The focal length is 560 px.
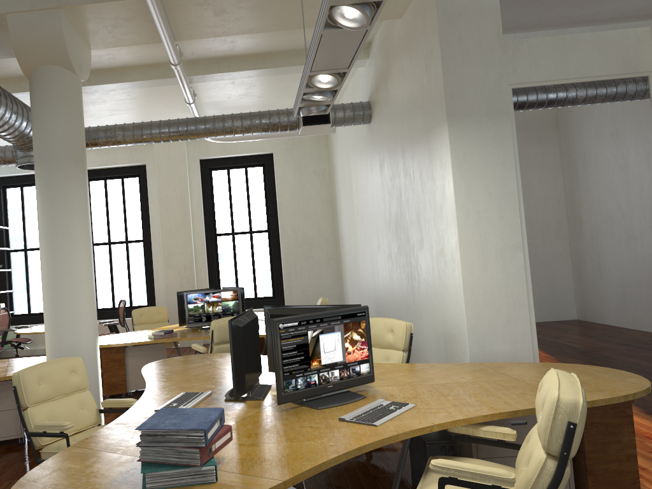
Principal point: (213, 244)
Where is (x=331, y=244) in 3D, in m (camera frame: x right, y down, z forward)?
(2.48, -0.01, 11.85)

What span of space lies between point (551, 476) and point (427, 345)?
12.6 feet

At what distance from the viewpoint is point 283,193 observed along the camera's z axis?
11947 millimetres

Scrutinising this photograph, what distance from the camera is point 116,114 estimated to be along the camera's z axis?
10.0m

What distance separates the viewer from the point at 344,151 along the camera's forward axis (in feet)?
33.0

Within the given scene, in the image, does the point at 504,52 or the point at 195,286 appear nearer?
the point at 504,52

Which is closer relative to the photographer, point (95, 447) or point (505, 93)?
point (95, 447)

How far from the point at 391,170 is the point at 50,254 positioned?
4.20m

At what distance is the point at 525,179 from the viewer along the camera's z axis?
11.6m

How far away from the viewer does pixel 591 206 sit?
35.1 feet

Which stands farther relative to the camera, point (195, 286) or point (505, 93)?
point (195, 286)

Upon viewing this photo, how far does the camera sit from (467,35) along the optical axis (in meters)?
4.99

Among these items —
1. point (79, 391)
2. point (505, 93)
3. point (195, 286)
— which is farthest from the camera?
point (195, 286)

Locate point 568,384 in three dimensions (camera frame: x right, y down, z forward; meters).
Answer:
(1.54, 0.60, 2.44)

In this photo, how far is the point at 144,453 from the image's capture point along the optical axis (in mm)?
2420

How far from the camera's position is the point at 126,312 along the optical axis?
40.3 feet

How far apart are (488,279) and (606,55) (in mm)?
2192

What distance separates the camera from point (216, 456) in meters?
2.64

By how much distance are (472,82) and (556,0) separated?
2799 millimetres

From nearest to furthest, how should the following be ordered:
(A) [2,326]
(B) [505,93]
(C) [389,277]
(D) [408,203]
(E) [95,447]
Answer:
(E) [95,447], (B) [505,93], (D) [408,203], (C) [389,277], (A) [2,326]

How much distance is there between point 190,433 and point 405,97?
502 cm

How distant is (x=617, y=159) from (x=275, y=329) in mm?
9534

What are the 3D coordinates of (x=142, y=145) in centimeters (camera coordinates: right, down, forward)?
(-152, -214, 1218)
